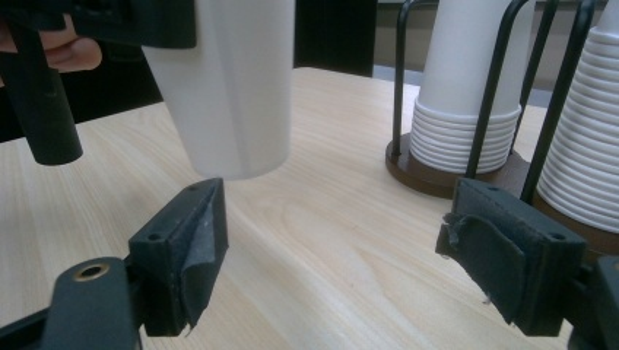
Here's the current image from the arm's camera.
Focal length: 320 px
Along the camera's optical axis, how much farther is the point at <292, 228> than the point at <187, 57>? [cm] about 10.1 centimeters
Say the depth of the point at <362, 18>. [cm] about 137.6 centimeters
Which lies at a shorter distance from the camera: the point at <434, 57> or the point at <424, 277>? the point at <424, 277>
